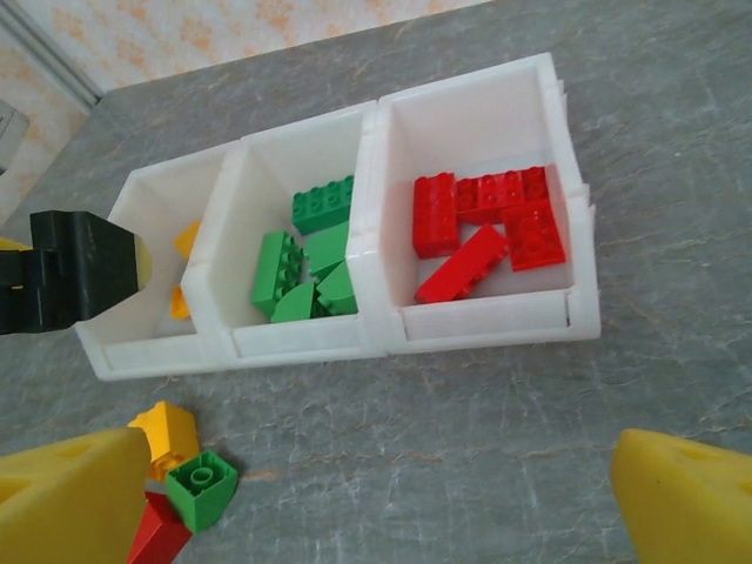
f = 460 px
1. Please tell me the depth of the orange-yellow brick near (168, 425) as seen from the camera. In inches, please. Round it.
12 in
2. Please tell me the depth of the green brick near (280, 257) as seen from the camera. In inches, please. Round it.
14 in
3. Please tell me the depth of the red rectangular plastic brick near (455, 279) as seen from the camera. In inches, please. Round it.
11 in
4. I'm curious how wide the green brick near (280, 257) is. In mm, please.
33 mm
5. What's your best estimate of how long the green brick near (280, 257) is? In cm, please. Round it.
7 cm
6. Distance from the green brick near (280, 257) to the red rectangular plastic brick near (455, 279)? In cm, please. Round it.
14 cm
